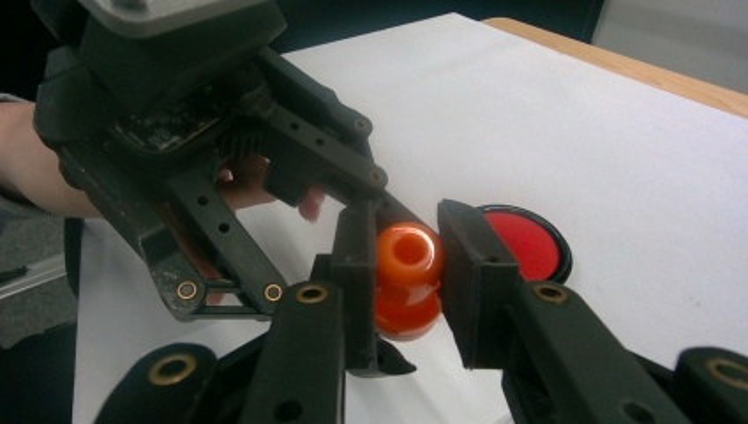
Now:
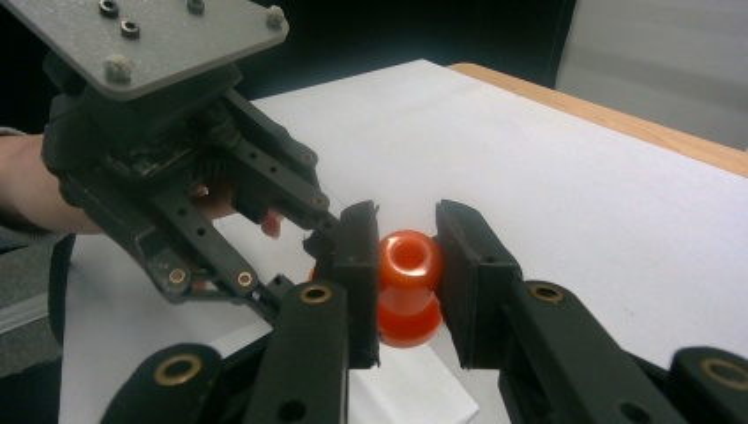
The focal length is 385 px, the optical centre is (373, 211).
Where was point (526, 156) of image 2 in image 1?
[572, 122]
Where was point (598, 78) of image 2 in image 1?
[640, 36]
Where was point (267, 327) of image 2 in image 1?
hidden
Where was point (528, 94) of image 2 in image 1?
[571, 52]
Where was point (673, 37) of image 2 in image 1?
out of view
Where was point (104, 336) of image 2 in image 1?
[122, 309]
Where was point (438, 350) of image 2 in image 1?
hidden
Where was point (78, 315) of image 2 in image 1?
[95, 285]
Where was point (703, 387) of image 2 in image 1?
on the gripper
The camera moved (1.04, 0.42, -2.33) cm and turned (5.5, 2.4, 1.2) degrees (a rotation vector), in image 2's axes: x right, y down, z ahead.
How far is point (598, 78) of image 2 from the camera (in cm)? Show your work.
Match in image 1: (640, 36)
Lens distortion: small
With the camera's turn undone = (640, 36) rotated by (-5.5, -2.4, -1.2) degrees = (604, 78)
Disparity in x = 604 - 598 = 6 px, too small to triangulate
Depth by eye ≈ 154.2 cm
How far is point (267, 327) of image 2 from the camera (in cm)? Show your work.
Match in image 1: hidden, so can't triangulate
Depth by eye ≈ 22.6 cm
